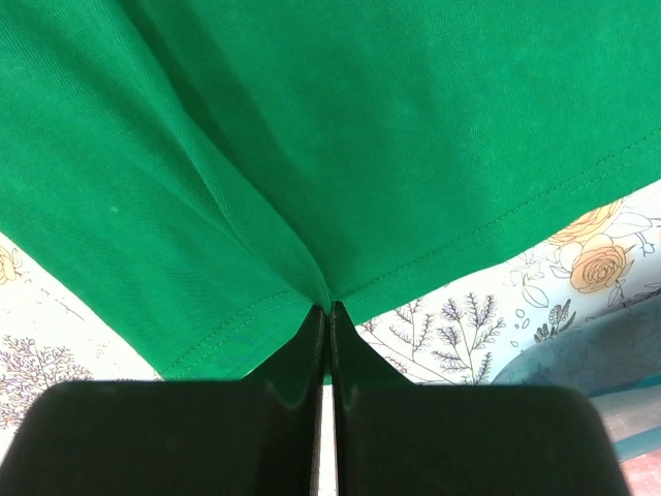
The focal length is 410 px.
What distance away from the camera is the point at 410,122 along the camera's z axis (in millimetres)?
152

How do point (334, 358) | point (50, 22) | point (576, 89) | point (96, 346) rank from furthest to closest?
1. point (96, 346)
2. point (576, 89)
3. point (50, 22)
4. point (334, 358)

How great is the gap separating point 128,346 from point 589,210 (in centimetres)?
21.3

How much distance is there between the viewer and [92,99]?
13.1cm

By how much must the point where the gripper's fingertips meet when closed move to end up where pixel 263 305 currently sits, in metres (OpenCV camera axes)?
(-0.028, 0.004, 0.032)

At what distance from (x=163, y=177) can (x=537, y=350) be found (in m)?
0.192

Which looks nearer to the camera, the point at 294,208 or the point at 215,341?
the point at 294,208

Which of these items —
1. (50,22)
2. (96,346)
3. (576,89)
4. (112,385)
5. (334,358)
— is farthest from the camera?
(96,346)

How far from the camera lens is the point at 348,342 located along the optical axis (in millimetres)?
98

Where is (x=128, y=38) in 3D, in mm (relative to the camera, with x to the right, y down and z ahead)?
(-63, -67, 126)

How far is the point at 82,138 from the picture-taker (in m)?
0.139

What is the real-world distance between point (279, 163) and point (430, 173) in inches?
2.36

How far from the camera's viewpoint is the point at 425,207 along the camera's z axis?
16.9 cm

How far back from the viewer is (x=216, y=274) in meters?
0.172

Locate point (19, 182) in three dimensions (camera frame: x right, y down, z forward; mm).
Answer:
(-112, -25, 144)

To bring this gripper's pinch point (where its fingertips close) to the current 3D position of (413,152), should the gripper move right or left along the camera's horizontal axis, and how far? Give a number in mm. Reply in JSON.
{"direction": "right", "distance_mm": 34}

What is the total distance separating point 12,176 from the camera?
142 millimetres

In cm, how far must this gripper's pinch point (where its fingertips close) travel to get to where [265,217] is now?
4.2

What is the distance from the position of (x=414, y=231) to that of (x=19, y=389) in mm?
203

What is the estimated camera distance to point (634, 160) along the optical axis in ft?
0.542

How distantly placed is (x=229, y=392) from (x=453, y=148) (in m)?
0.147

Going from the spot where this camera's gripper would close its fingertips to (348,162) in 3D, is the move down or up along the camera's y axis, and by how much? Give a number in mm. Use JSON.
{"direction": "up", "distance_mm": 54}

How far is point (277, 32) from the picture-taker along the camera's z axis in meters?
0.132

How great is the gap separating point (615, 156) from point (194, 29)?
169 millimetres

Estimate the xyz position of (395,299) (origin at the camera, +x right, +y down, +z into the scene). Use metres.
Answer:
(0.029, 0.021, 0.186)

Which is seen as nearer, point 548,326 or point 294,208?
point 294,208
